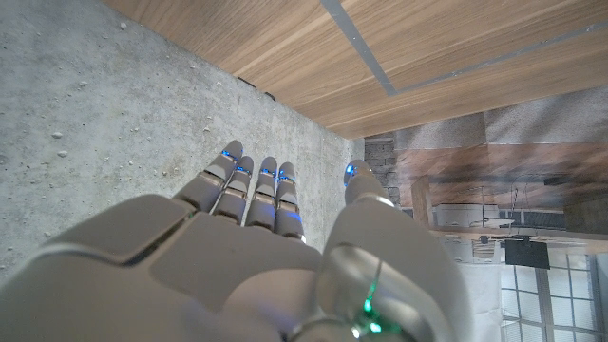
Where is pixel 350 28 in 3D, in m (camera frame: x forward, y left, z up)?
(0.301, -0.071, 0.196)

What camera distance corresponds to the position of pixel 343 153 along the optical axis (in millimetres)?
778

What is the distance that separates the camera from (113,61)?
266 mm

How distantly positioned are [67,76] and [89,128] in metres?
0.05

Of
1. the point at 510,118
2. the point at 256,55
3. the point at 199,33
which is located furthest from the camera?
the point at 510,118

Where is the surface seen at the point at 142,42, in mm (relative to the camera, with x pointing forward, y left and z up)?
(294, 219, 173)

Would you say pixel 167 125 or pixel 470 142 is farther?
pixel 470 142

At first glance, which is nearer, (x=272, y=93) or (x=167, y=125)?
(x=167, y=125)

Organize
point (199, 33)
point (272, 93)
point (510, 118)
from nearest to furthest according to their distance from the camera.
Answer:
point (199, 33), point (272, 93), point (510, 118)

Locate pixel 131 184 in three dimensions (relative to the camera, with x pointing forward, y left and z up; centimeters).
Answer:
(27.5, 22.0, -1.0)

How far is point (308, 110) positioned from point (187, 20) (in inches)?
12.71

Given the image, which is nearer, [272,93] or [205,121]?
[205,121]

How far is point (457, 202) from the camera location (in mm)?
581

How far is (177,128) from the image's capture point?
0.32 metres

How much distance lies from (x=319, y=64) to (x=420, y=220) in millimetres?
523

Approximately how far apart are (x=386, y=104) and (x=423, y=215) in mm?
332

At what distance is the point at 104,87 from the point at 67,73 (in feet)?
0.10

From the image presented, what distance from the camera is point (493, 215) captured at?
20.89 inches

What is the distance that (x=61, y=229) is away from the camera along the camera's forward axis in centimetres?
22.5

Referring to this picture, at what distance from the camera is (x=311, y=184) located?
1.954 feet

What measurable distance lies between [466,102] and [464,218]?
0.28 m

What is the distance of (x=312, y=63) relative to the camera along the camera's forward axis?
372 mm

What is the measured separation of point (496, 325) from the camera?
52.4 centimetres
